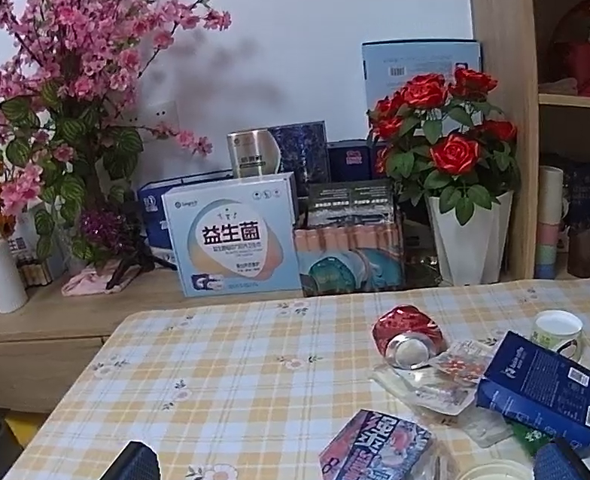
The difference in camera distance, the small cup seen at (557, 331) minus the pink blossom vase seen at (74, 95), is -414 millimetres.
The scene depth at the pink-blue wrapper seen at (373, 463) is 416 millimetres.
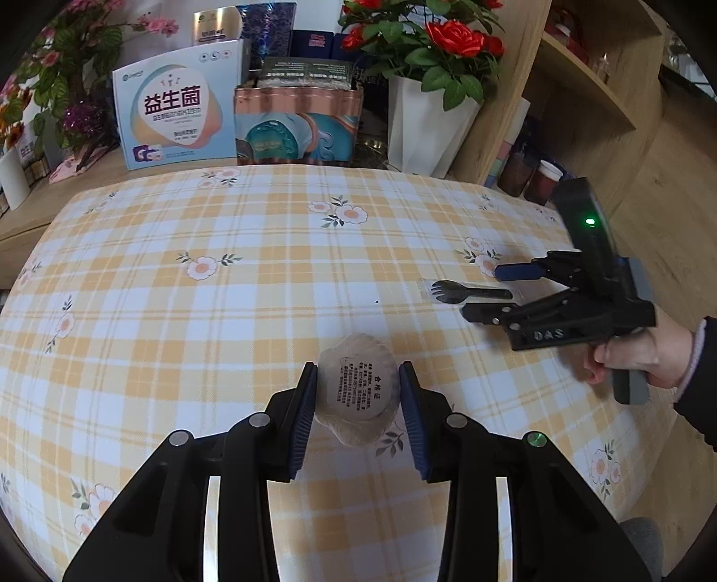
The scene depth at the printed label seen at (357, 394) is 116 millimetres.
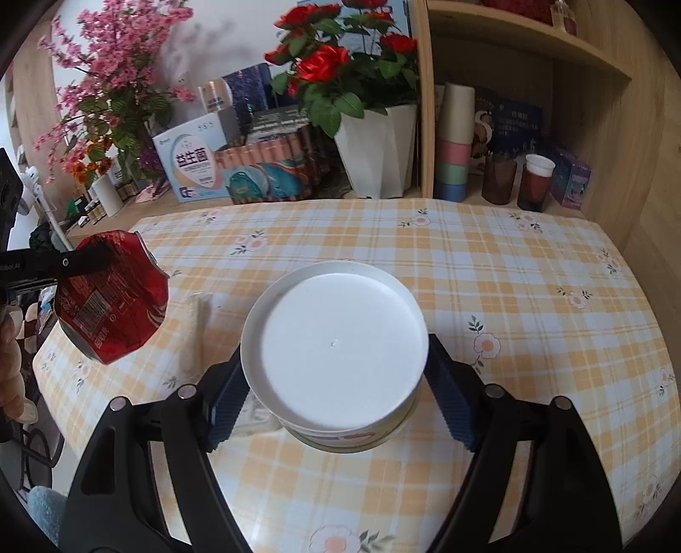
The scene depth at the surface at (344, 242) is 375 millimetres.
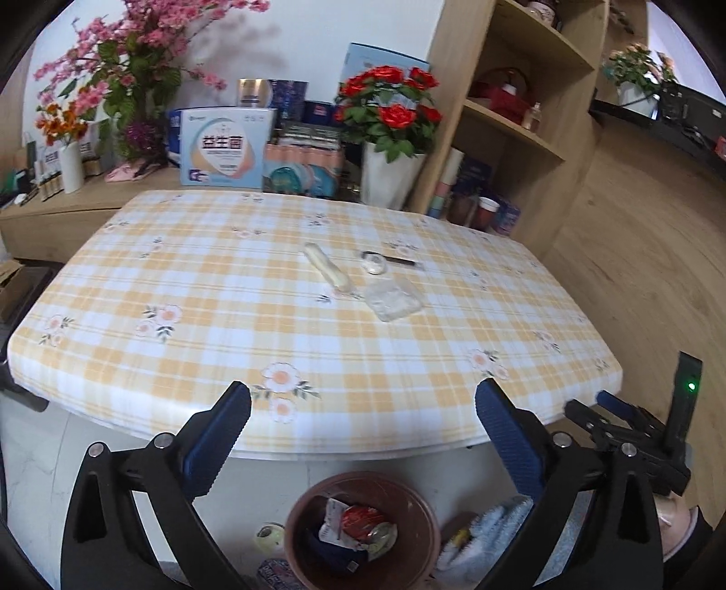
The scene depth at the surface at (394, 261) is 512 millimetres.
